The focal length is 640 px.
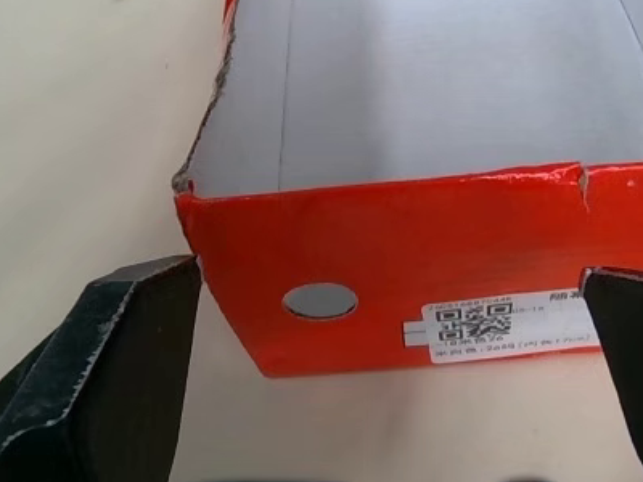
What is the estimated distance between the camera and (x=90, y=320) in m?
0.07

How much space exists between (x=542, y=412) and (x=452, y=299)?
0.04 metres

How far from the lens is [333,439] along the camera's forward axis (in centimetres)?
15.7

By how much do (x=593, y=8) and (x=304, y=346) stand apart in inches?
8.36

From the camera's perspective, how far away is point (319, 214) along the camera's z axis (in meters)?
0.12

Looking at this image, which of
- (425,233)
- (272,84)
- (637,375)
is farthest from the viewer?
(272,84)

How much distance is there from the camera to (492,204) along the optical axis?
116mm

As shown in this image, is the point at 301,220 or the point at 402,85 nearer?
the point at 301,220

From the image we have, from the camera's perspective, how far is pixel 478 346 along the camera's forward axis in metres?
0.16

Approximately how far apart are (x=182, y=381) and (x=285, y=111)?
0.18 meters

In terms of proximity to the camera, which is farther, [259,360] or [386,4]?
[386,4]

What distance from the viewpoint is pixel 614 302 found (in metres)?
0.09

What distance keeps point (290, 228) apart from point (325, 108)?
14.8cm

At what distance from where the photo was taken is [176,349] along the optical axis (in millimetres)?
89

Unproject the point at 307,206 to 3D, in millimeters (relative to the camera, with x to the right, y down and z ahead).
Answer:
(-2, -6, 115)

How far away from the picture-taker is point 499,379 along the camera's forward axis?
16.0cm

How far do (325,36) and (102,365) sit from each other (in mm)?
243

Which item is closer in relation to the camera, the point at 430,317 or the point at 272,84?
the point at 430,317

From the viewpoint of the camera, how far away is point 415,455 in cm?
15.2

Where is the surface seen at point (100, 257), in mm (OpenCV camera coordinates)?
(-71, 6, 210)

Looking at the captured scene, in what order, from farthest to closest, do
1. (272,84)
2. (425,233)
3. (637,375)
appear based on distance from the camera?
(272,84), (425,233), (637,375)

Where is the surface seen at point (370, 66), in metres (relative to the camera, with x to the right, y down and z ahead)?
(0.021, -0.073, 0.268)

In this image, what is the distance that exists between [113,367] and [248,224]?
1.94 inches
